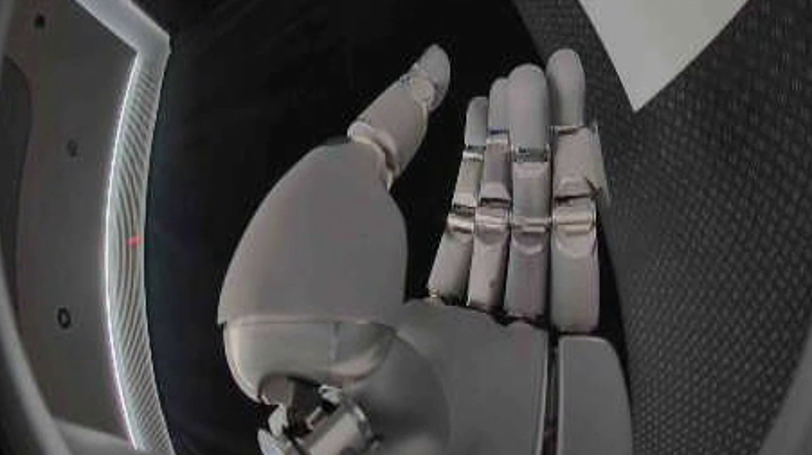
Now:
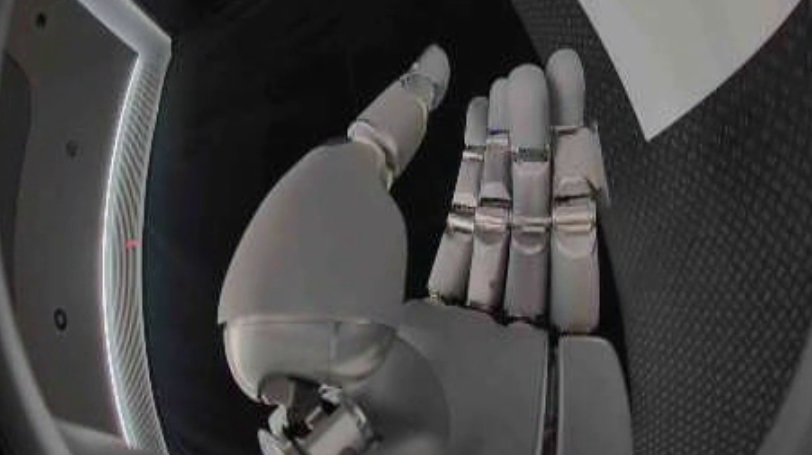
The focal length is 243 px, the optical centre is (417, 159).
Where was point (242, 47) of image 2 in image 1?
[242, 42]
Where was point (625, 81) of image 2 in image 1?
[613, 57]
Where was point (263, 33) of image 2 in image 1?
[263, 27]
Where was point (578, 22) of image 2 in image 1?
[568, 3]
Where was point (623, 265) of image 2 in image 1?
[618, 239]
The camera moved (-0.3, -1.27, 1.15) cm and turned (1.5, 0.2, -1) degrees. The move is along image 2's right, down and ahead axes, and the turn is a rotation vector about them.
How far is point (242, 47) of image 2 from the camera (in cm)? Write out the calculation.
Same point in image 1: (242, 42)
Lens distortion: too large to triangulate
Depth: about 88.8 cm
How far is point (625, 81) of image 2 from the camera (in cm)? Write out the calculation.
Same point in image 1: (613, 57)
Lens distortion: too large to triangulate
Depth: about 15.8 cm
